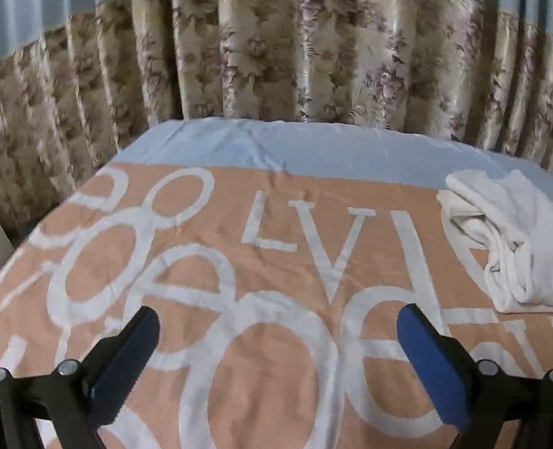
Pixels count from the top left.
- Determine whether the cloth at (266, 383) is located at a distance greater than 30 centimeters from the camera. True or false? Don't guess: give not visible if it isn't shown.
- False
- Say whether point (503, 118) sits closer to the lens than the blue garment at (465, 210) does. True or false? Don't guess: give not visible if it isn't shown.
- not visible
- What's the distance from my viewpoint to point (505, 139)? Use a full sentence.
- The z-distance from the camera to point (505, 139) is 66.8 centimeters.
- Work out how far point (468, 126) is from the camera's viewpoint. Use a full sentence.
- Looking through the camera, point (468, 126) is about 70.8 centimeters away.
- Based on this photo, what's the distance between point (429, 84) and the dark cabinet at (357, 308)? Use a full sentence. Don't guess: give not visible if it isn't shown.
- not visible
